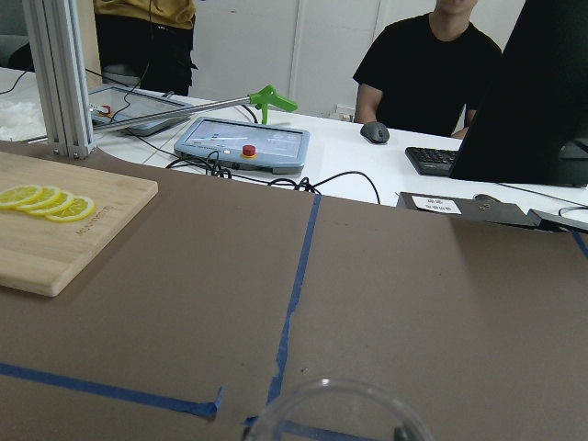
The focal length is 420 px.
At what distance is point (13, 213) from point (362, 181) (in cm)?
67.8

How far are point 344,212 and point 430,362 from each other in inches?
10.87

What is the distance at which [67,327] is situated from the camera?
40.1 cm

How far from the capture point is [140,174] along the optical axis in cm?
66.0

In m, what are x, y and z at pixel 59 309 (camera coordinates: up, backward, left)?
(-0.089, -0.419, 0.233)

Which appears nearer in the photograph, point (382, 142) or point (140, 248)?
point (140, 248)

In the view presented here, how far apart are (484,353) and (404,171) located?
66.7cm

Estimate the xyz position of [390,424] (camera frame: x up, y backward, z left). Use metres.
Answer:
(-0.170, -0.352, -0.079)

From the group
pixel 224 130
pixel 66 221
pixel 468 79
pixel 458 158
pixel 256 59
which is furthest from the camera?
pixel 256 59

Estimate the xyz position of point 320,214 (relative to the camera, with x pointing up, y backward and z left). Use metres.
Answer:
(0.007, -0.628, -0.037)

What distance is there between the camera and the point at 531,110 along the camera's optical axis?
64.2cm

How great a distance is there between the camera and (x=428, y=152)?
1130mm

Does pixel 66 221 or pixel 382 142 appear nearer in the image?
pixel 66 221

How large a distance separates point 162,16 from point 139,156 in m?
0.927

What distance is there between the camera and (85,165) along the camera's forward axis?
65.0 cm

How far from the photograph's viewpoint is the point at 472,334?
45.6 cm

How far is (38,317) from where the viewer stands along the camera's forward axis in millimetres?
407

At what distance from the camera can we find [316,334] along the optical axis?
16.94 inches

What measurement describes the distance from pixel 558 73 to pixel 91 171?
690 mm

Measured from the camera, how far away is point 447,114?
1561 mm

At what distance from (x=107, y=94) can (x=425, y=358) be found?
3.676 feet

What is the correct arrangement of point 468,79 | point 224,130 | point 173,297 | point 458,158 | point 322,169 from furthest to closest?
point 468,79, point 224,130, point 322,169, point 458,158, point 173,297

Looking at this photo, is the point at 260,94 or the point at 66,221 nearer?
the point at 66,221
